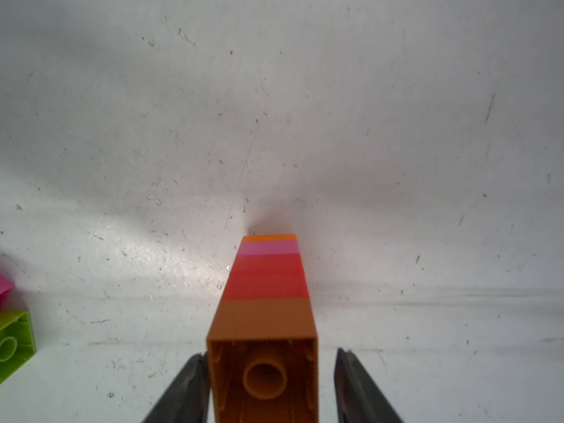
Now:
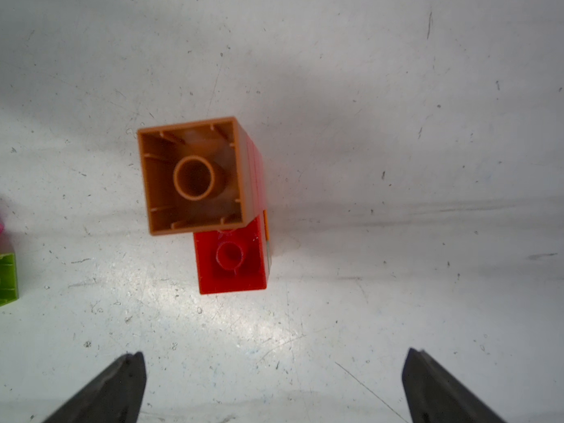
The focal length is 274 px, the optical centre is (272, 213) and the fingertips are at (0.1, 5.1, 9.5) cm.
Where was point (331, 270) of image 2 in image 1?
[355, 343]
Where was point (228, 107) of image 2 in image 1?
[261, 179]
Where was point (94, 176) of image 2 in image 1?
[112, 241]
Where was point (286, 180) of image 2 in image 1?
[318, 258]
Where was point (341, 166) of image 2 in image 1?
[376, 247]
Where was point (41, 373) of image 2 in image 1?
[64, 417]
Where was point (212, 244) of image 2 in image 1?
[240, 361]
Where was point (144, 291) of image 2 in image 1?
[167, 352]
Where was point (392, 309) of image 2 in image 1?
[409, 378]
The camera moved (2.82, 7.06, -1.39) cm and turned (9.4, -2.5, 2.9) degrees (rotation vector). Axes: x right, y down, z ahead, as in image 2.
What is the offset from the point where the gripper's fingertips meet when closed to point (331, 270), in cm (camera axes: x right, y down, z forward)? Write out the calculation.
Same point in image 1: (355, 343)
Lens distortion: small
Without the rotation = (355, 343) rotated by (-9.4, 2.5, -2.9) degrees = (386, 401)
Parallax in y = 401 - 270 = 131 px
Pixels from centre = 401 - 213 = 188 px
Depth = (focal length * move down - pixels from centre * move ahead) / parallax = (274 * 7.06 - 188 * (-1.39)) / 131 = (1934.44 - (-261.32)) / 131 = 2195.76 / 131 = 16.8 cm
Right of the camera: about 3.6 cm
Down from the camera: about 3.3 cm
From the fingertips = (right, down, depth) - fingertips = (3.6, 3.3, 16.8) - (0.1, 5.1, 9.5) = (3.5, -1.8, 7.3) cm
Is that point where the fingertips would close? no
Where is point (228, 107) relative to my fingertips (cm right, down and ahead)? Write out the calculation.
Same point in image 1: (261, 179)
Lens distortion: small
Without the rotation = (261, 179) rotated by (-9.4, 2.5, -2.9) degrees = (272, 224)
Parallax in y = 224 - 107 = 117 px
Pixels from centre = 224 - 213 = 11 px
Depth = (focal length * move down - pixels from centre * move ahead) / parallax = (274 * 7.06 - 11 * (-1.39)) / 117 = (1934.44 - (-15.29)) / 117 = 1949.73 / 117 = 16.7 cm
Right of the camera: about -2.7 cm
Down from the camera: about -6.0 cm
From the fingertips = (right, down, depth) - fingertips = (-2.7, -6.0, 16.7) - (0.1, 5.1, 9.5) = (-2.8, -11.1, 7.2) cm
Is that point where the fingertips would close? no
